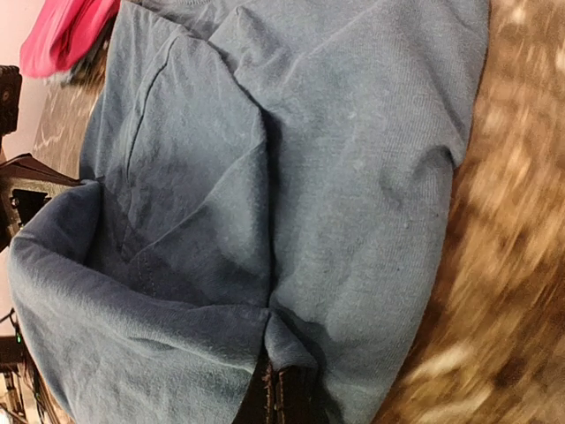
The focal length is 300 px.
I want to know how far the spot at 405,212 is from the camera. 7.6 centimetres
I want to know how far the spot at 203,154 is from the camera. 12.7 centimetres
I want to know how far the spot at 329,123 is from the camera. 9.3 centimetres
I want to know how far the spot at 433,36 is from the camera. 7.5 centimetres
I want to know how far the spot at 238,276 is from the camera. 10.6 centimetres
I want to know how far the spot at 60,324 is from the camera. 13.0 centimetres
